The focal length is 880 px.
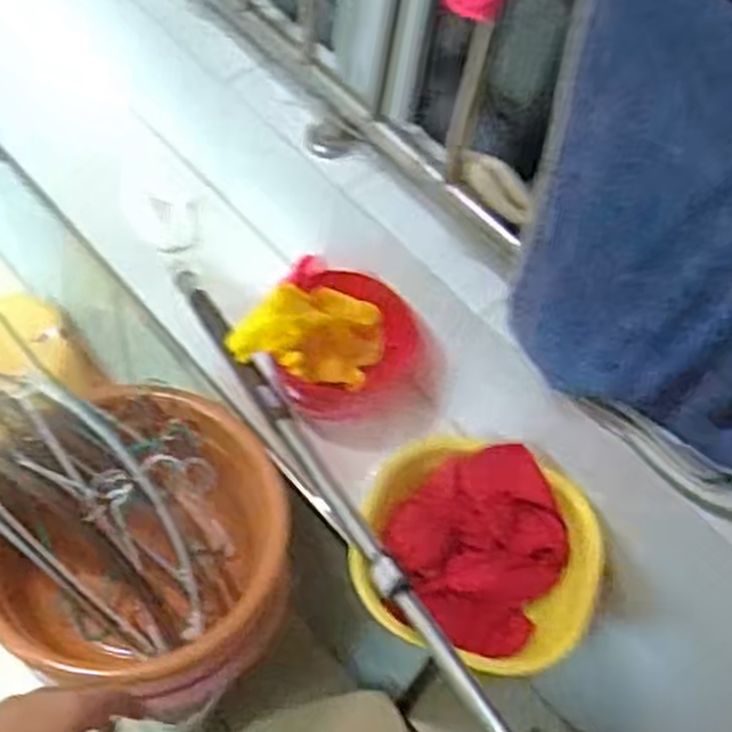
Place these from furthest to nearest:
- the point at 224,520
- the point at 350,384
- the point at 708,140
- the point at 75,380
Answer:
1. the point at 75,380
2. the point at 350,384
3. the point at 224,520
4. the point at 708,140

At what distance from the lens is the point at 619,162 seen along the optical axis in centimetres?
83.4

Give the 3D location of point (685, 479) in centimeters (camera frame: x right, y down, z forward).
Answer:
(33.9, 12.5, 98.4)

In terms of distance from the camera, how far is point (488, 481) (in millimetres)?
1068

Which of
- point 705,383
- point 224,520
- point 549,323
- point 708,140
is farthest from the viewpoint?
point 224,520

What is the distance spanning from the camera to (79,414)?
3.303 feet

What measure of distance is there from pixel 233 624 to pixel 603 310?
53.1 centimetres

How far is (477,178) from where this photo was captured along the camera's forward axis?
100.6cm

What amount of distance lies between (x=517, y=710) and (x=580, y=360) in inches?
27.67

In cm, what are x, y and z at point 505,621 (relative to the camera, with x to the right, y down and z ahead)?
(16.5, 30.7, 105.2)

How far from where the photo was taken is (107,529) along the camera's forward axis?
1.022 metres

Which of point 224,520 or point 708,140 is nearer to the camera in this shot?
point 708,140

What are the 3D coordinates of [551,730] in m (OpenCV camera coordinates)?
(0.290, 0.573, 1.373)

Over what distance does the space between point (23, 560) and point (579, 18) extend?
81.9 centimetres

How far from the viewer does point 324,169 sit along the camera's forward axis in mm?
1168

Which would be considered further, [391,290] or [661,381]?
[391,290]

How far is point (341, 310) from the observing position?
1.169 meters

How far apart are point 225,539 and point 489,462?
1.185ft

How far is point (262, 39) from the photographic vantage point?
119.7cm

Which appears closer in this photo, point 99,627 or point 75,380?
point 99,627

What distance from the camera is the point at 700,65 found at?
0.726 meters

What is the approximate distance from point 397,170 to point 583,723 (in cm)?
85.0

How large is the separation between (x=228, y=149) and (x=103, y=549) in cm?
61.7
